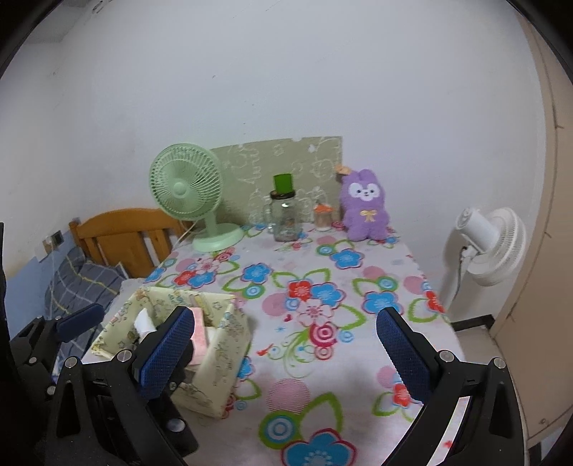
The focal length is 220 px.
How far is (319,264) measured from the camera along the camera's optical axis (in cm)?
52.4

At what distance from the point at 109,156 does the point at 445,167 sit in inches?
53.82

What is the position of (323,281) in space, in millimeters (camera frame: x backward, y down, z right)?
(-464, 76, 84)

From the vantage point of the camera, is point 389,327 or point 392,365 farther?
point 392,365

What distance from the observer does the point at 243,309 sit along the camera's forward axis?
0.413m

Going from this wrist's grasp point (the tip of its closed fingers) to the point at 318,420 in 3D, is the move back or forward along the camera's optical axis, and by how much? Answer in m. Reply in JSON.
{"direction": "forward", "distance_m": 0.082}

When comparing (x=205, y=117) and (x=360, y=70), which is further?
(x=205, y=117)

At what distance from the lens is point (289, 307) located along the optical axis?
0.408 metres

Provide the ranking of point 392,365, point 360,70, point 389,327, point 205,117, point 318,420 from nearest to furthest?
point 389,327, point 318,420, point 392,365, point 360,70, point 205,117

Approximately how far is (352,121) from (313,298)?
1.740 ft

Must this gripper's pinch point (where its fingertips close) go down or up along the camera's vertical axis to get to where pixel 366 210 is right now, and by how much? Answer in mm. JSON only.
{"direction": "up", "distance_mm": 133}

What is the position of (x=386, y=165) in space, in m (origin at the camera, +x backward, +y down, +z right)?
(-0.629, -0.259, 0.331)

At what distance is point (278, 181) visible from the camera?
0.573 metres

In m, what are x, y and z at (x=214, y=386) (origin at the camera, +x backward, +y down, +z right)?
(-0.206, 0.160, -0.080)

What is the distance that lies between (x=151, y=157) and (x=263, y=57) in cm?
54.9

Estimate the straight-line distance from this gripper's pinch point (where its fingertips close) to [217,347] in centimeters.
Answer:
15.1

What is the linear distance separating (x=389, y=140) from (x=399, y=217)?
0.886ft

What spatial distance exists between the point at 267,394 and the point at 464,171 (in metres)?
0.892

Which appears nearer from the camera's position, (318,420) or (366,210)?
(318,420)

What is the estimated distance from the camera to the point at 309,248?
0.595 metres

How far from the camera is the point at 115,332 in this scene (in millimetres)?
253

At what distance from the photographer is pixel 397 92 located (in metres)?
0.500

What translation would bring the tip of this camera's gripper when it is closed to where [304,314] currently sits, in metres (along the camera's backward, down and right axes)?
(-0.257, 0.087, 0.035)

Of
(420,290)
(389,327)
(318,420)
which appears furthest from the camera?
(420,290)

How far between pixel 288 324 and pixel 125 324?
11.22 inches

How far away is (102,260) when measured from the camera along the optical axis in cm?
97.4

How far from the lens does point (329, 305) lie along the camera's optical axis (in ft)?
1.304
